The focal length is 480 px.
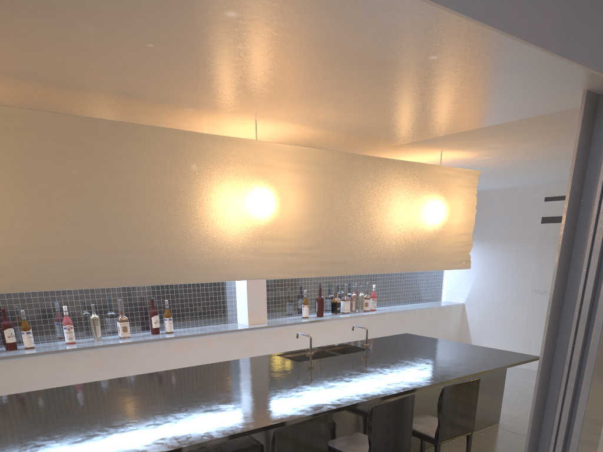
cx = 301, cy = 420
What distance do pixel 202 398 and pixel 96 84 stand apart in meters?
0.89

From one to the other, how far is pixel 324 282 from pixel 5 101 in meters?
2.15

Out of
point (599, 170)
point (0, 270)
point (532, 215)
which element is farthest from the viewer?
point (532, 215)

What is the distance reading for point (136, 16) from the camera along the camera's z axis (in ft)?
2.72

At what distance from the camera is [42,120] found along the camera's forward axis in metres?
1.17

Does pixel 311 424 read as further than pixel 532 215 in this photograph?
No

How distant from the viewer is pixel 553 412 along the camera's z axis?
5.09 feet

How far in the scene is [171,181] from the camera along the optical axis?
1383mm

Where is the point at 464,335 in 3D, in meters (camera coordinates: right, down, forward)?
(1.31, -0.69, 3.90)

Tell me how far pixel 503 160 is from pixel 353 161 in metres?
0.98

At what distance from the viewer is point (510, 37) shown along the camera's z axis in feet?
3.02

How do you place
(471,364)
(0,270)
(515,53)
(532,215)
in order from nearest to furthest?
(515,53) → (0,270) → (471,364) → (532,215)

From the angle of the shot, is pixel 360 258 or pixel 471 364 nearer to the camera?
pixel 360 258

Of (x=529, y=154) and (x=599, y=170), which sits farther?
(x=529, y=154)

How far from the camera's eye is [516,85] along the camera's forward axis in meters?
1.19

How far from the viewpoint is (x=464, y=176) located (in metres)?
2.10

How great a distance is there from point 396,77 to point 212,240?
66 centimetres

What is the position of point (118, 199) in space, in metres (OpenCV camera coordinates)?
(-0.50, -0.60, 1.31)

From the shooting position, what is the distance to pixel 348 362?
2140 millimetres

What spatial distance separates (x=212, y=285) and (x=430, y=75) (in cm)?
183

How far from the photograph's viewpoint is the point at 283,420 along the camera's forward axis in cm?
143

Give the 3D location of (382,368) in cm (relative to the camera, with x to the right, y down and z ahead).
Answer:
(34, -22, 203)

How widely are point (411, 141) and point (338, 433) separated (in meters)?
1.14
